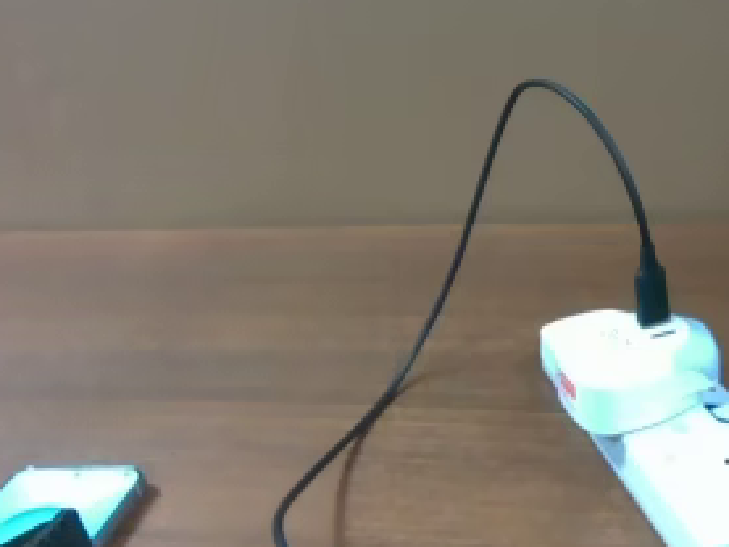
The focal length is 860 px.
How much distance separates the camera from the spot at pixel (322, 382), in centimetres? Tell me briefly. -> The depth of the spot at pixel (322, 382) is 47.6 cm.
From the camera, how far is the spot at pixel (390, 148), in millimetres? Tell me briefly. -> The camera sees the spot at pixel (390, 148) at a depth of 641 mm.
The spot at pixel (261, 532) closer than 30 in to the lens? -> yes
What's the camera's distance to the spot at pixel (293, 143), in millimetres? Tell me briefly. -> The distance between the lens and the spot at pixel (293, 143) is 663 mm.
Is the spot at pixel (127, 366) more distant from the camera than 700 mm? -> no
